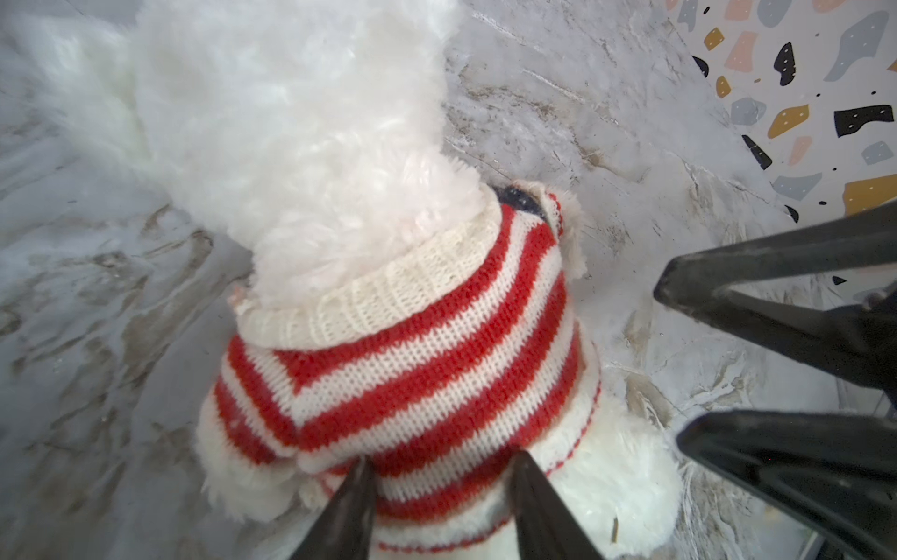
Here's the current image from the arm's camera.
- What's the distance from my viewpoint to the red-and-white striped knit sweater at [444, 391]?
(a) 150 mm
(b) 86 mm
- (b)
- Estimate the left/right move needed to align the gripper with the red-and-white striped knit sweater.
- Right by 1 mm
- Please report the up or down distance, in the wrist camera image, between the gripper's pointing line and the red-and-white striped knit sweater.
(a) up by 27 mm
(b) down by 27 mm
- (a)
